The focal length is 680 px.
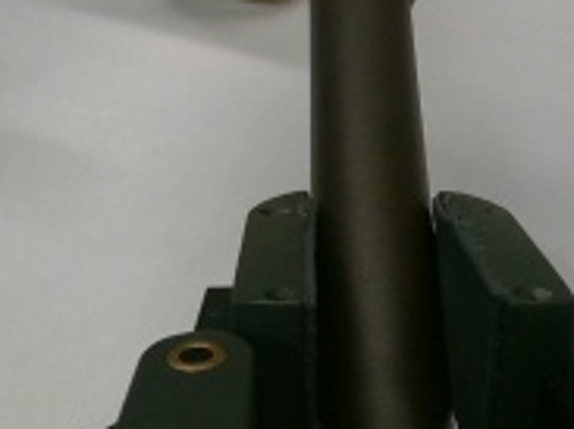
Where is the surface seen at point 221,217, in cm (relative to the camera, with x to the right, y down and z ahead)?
(-2.3, 0.1, 24.1)

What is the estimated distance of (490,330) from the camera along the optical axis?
0.070m

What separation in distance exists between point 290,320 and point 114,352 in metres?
0.157

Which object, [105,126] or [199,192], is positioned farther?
[105,126]

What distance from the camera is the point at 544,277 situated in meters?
0.074

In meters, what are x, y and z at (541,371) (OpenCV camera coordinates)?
(0.027, 0.017, 0.071)

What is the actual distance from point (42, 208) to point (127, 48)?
90mm

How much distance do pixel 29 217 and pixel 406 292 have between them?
0.207 m

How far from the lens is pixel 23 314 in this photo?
23.2 cm

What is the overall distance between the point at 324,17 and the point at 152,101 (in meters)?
0.186

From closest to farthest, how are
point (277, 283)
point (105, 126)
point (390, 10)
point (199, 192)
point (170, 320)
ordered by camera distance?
point (277, 283)
point (390, 10)
point (170, 320)
point (199, 192)
point (105, 126)

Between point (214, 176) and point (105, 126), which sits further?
point (105, 126)

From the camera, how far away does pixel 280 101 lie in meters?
0.272

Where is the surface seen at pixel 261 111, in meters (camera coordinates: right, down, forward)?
(-0.009, -0.040, 0.271)

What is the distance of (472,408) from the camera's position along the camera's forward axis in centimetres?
7.6

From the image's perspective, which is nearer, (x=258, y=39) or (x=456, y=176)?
(x=456, y=176)

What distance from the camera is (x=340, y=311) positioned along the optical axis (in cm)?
8.4

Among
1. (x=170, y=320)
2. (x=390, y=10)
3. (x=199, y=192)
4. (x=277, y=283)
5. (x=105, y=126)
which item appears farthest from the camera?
(x=105, y=126)

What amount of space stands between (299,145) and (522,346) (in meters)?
0.191

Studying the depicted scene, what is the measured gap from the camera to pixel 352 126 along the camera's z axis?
0.316ft

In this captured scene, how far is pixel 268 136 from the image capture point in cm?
26.2

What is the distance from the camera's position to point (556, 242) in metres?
0.209

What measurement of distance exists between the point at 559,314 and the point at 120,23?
293 millimetres
